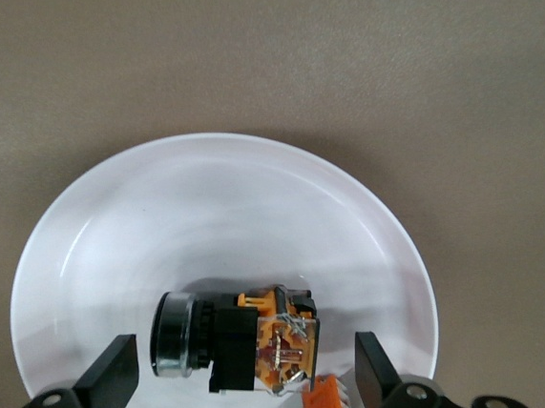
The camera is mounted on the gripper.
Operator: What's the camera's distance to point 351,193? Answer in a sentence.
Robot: I'd say 15.5 cm.
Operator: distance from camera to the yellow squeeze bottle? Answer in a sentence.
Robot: I can't spot any yellow squeeze bottle.
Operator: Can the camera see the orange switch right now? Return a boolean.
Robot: True
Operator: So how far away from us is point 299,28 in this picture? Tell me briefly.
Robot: About 15.1 cm from the camera.
